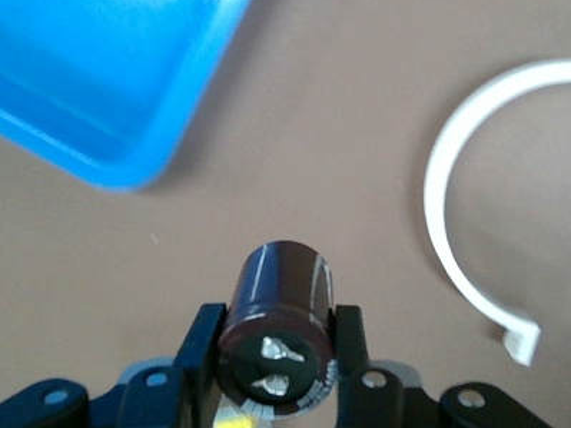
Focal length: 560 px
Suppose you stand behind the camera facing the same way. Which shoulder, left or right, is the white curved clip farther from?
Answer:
left
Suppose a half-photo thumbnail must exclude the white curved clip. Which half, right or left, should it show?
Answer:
left
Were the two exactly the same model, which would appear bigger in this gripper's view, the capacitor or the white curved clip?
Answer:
the capacitor
